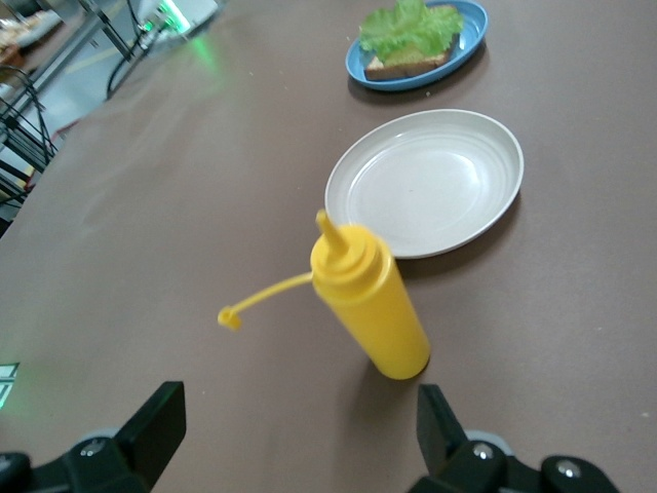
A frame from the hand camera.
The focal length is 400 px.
What's the straight-line gap from fingertip to the yellow bottle at (354,276) in mm?
Answer:
66mm
